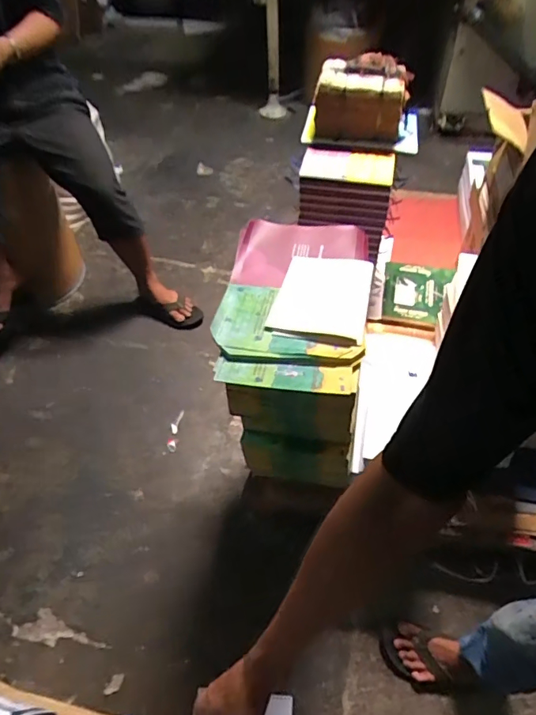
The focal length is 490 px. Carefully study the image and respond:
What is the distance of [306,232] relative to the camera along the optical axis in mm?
1095

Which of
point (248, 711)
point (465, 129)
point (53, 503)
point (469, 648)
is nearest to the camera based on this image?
point (248, 711)

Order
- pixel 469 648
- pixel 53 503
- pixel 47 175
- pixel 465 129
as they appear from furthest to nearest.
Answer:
pixel 465 129, pixel 47 175, pixel 53 503, pixel 469 648

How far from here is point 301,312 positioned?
946 mm

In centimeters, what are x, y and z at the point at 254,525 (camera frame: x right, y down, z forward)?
(-3.5, 42.3, 123.9)

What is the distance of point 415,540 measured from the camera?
1.298ft

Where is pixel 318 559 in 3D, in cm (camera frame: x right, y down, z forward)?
(4.2, 16.8, 41.0)

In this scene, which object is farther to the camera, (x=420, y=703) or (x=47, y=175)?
(x=47, y=175)

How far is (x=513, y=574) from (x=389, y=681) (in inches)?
15.60

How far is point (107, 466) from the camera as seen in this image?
141.6cm

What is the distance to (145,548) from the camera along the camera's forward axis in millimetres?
1296

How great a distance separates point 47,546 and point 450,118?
260.1 centimetres

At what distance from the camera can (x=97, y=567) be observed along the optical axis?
1253 millimetres

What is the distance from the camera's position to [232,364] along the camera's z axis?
2.862ft

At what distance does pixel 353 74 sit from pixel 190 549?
130.5 cm

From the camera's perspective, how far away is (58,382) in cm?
164.1

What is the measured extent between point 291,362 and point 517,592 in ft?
2.750

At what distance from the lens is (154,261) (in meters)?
1.884

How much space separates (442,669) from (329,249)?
931 millimetres

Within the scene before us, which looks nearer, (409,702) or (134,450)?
(409,702)

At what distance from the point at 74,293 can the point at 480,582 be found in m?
1.628

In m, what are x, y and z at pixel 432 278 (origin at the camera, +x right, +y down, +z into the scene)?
(0.569, -0.272, 1.698)
